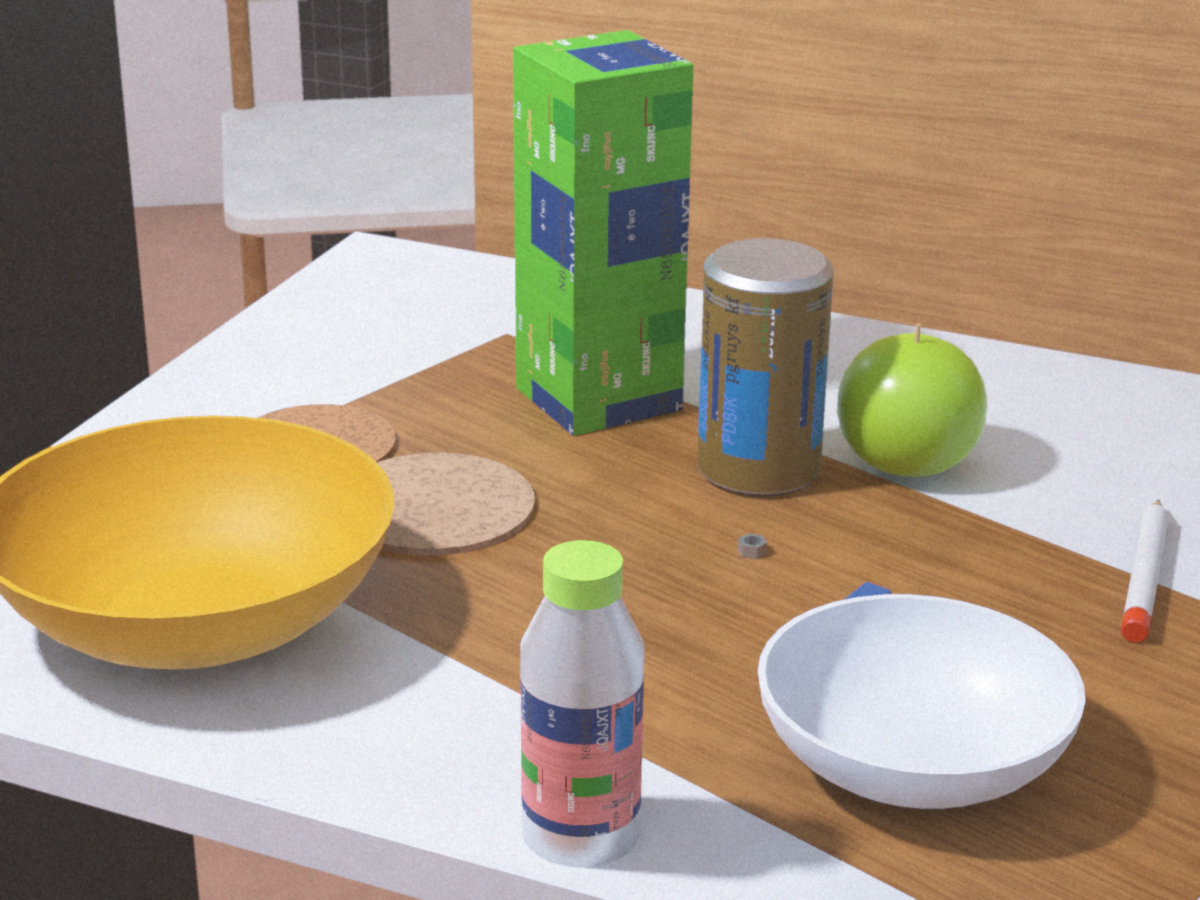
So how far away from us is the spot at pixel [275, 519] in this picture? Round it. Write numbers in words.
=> One hundred six centimetres
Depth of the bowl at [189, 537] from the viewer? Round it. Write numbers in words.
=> One hundred six centimetres
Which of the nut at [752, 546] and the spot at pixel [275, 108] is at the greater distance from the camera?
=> The spot at pixel [275, 108]
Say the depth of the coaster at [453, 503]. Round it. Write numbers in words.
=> One hundred eleven centimetres
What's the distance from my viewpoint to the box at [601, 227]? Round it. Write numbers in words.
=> One hundred fourteen centimetres
